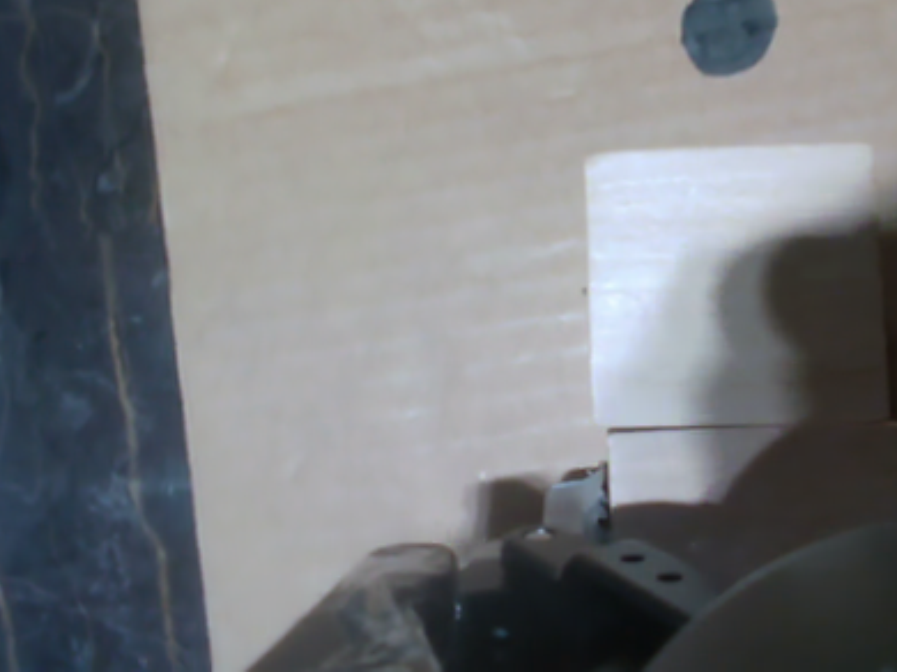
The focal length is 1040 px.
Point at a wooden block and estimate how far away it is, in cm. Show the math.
Pixel: (734, 268)
Edges: (589, 292), (876, 282)
Size in the image = sqrt((876 - 589)**2 + (292 - 282)**2) = 287 px
Physical size ~ 4.7 cm
Depth = focal length * physical size / size in the image = 1040 * 4.7 / 287 = 17.0 cm
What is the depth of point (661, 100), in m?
0.23
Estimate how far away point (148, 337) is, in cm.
23.9
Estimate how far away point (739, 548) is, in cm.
16.7
